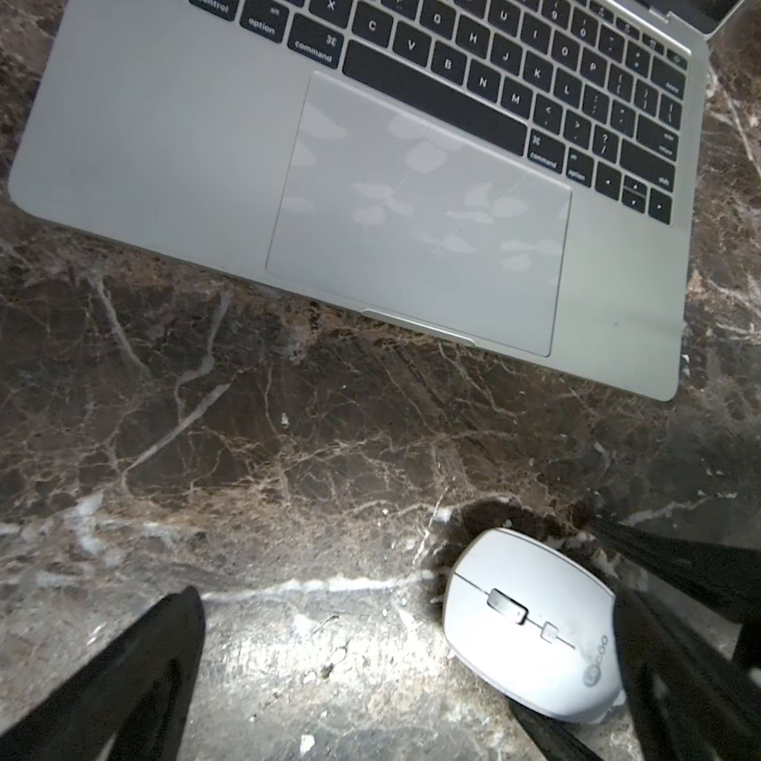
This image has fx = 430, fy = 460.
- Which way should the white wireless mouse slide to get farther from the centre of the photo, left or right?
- Right.
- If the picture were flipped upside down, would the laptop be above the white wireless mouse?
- No.
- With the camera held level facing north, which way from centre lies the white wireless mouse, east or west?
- East.
